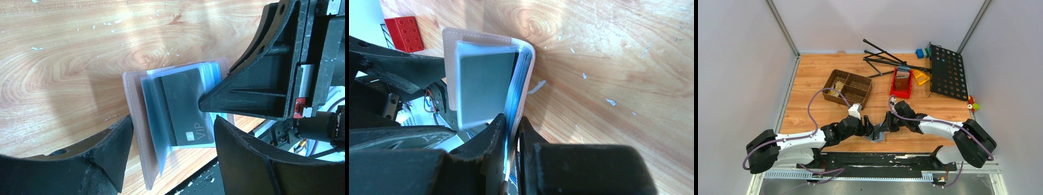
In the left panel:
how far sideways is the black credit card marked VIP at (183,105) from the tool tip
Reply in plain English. It comes to 1.0 cm to the right.
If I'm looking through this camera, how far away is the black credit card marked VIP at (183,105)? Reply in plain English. Roughly 19.6 cm from the viewpoint.
